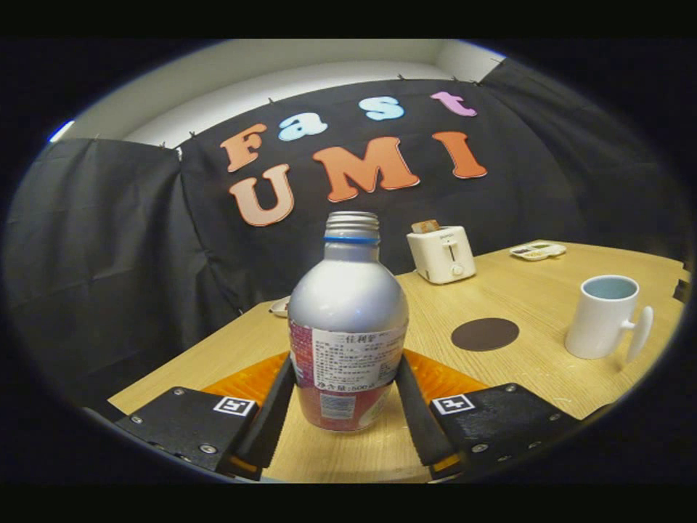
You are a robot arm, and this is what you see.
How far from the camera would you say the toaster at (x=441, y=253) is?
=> 60.4 centimetres.
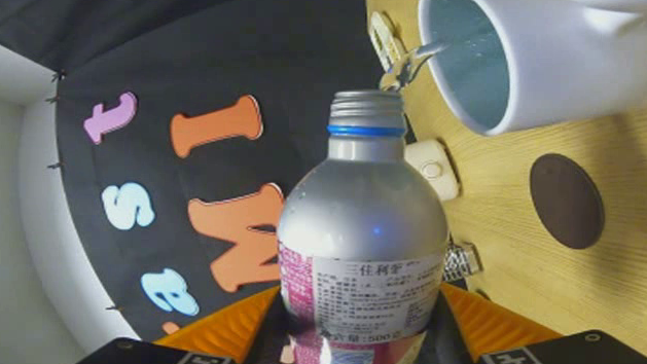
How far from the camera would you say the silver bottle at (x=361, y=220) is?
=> 10.3 centimetres.
